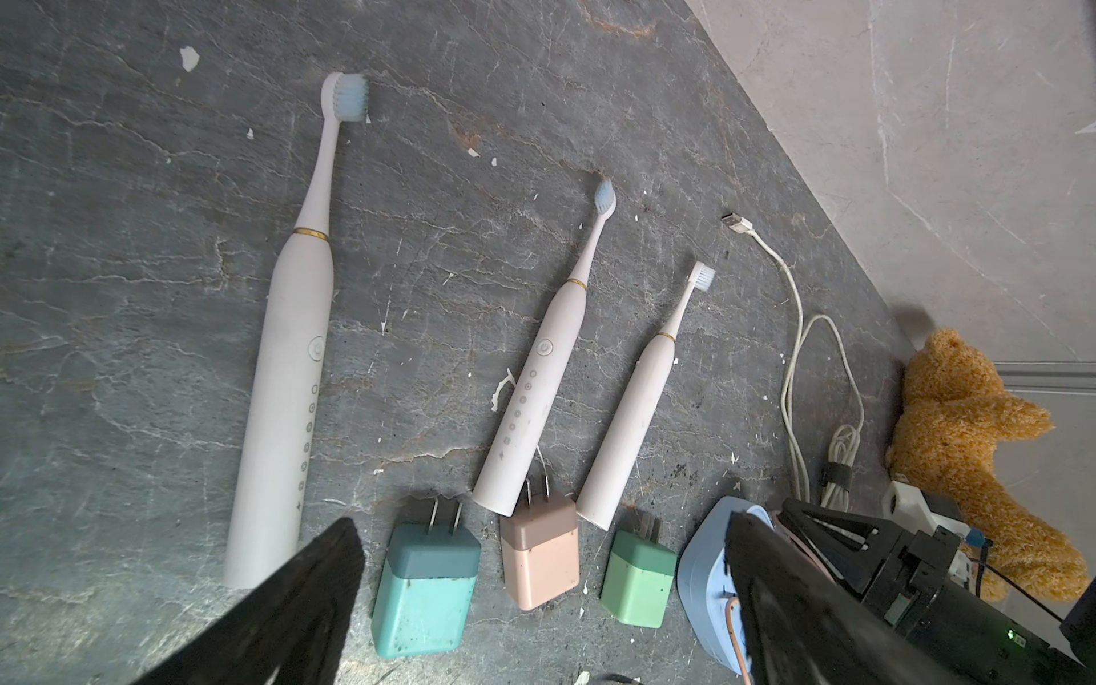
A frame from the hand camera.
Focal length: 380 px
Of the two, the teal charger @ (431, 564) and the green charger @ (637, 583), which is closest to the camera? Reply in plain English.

The teal charger, I think.

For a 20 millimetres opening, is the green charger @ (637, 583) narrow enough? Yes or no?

no

